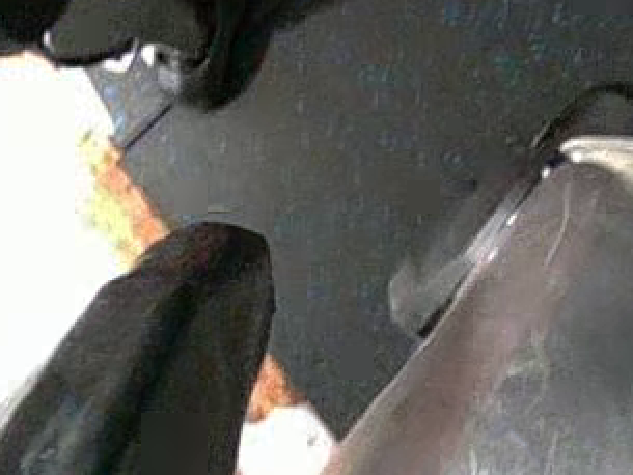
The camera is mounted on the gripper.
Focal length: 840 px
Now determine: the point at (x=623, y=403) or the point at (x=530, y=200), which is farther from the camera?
point at (x=530, y=200)
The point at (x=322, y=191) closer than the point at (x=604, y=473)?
no
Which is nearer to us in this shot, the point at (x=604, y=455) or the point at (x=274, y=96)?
point at (x=604, y=455)
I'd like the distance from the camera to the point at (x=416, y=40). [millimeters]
612
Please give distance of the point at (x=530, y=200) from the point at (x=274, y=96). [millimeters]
459
